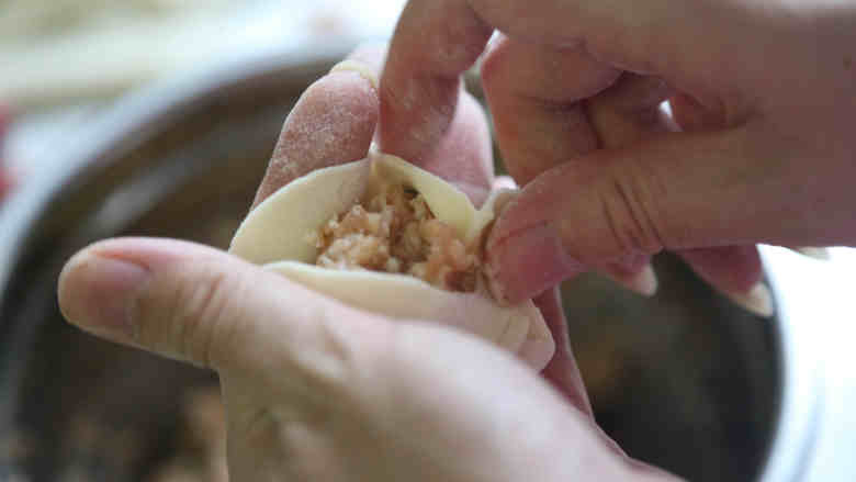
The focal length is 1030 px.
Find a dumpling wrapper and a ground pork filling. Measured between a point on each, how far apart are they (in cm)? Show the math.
Dumpling wrapper: pixel (385, 290), depth ~ 21.3 cm
Ground pork filling: pixel (398, 241), depth ~ 23.1 cm
Gap across the image ~ 1.0 cm
Depth gap = 23.1 - 21.3 = 1.8 cm
Total distance = sqrt(gap across the image**2 + depth gap**2) = sqrt(1.0**2 + 1.8**2) = 2.1 cm
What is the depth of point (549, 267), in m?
0.227
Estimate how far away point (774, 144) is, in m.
0.206
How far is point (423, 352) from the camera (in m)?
0.186
